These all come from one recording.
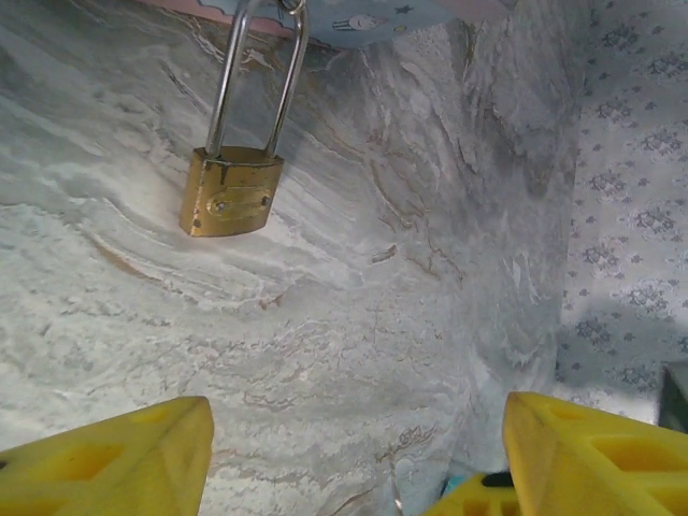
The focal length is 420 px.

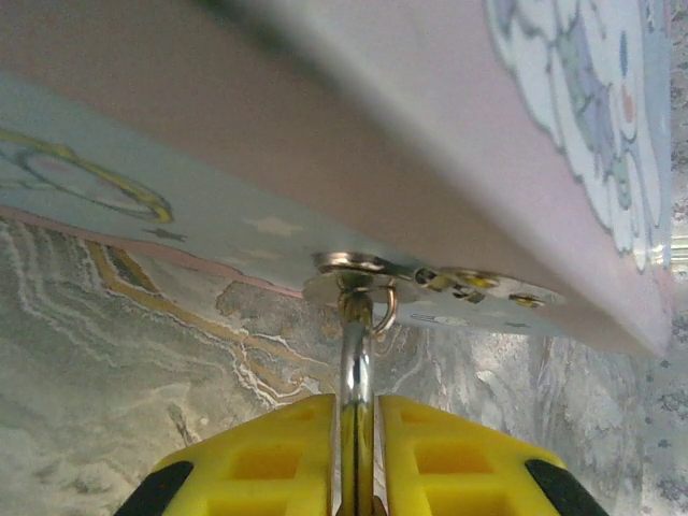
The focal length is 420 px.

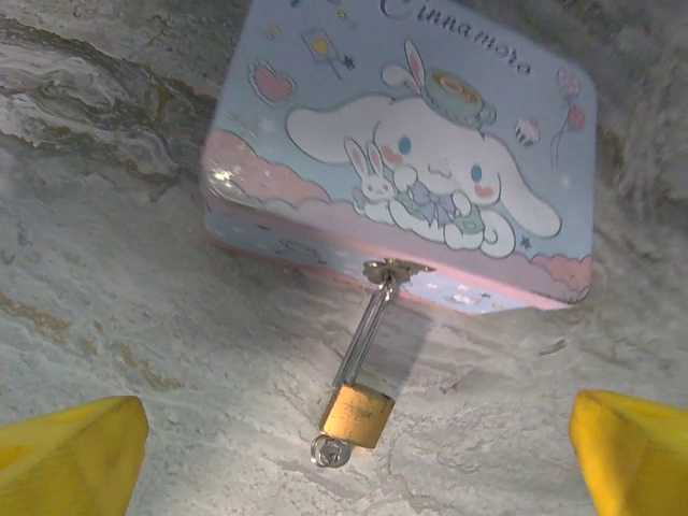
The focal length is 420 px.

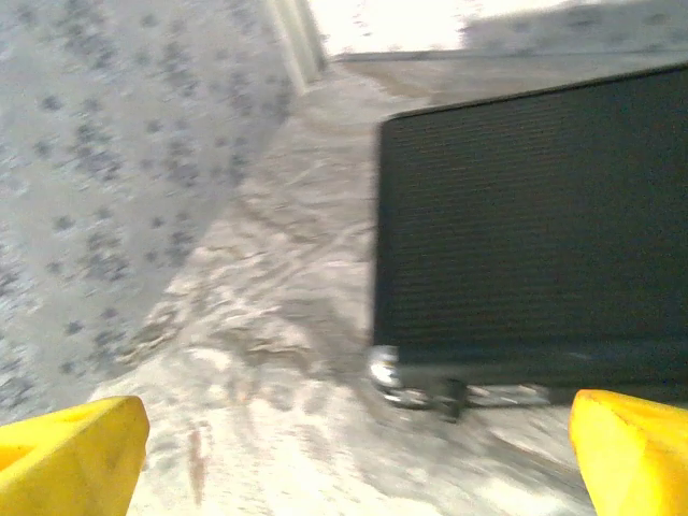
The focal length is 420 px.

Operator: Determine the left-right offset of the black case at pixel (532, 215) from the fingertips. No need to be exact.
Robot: 0.10 m right
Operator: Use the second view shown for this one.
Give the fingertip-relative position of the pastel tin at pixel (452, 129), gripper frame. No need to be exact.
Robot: 0.01 m right, 0.07 m up and 0.03 m back
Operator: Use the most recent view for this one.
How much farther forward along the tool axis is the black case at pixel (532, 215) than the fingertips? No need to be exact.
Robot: 0.15 m
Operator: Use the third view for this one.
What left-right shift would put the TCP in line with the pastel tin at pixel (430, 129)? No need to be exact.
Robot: 0.03 m right
